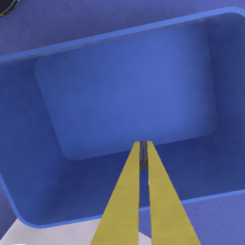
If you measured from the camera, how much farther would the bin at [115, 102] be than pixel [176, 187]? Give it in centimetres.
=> 4 cm
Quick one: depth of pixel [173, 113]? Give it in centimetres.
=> 17 cm
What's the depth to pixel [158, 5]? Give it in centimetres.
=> 14 cm
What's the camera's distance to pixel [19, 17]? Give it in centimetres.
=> 16 cm
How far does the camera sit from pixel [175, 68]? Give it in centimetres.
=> 16 cm
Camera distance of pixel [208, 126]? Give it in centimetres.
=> 18 cm
